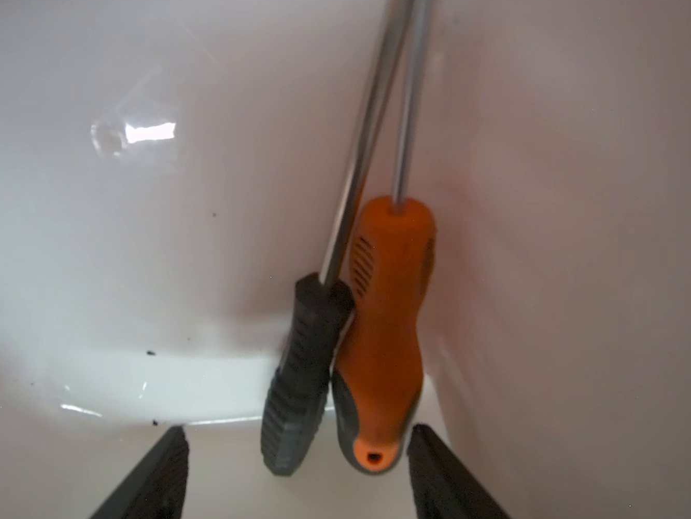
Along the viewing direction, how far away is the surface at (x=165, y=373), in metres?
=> 0.12
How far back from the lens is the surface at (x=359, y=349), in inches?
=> 4
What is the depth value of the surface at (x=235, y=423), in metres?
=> 0.14
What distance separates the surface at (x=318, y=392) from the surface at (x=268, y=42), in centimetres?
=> 9
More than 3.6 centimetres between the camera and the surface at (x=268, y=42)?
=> Yes.
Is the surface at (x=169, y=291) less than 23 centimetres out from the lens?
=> Yes.
